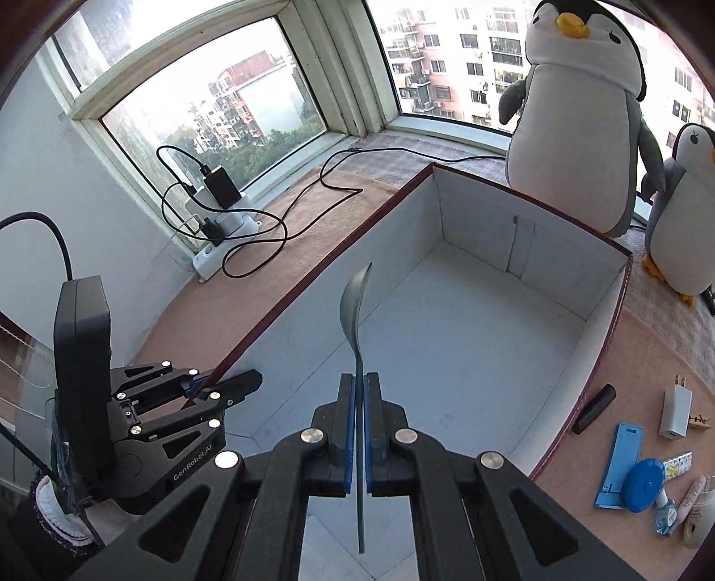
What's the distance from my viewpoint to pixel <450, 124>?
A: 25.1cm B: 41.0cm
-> B
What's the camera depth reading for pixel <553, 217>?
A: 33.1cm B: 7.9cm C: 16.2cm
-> C
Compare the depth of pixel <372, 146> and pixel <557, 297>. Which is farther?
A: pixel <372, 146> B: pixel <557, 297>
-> A
